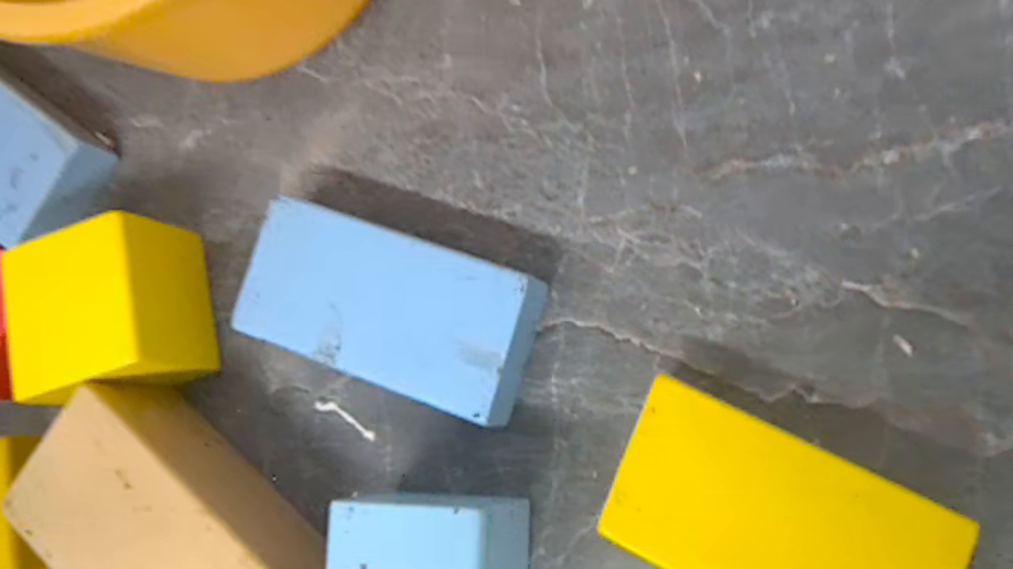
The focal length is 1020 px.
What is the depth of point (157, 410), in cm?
21.3
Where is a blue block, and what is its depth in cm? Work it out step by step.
Location: (412, 315)
Edges: (250, 265), (527, 357)
Span in the image = sqrt((527 - 250)^2 + (357 - 265)^2) = 292 px
True span ≈ 6.2 cm
Depth = focal length * true span / span in the image = 1020 * 6.2 / 292 = 21.7 cm
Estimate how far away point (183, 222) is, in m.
0.238
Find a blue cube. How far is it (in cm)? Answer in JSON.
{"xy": [423, 557], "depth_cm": 17.8}
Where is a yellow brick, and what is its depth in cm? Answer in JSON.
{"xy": [747, 511], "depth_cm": 18.1}
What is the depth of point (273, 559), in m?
0.190
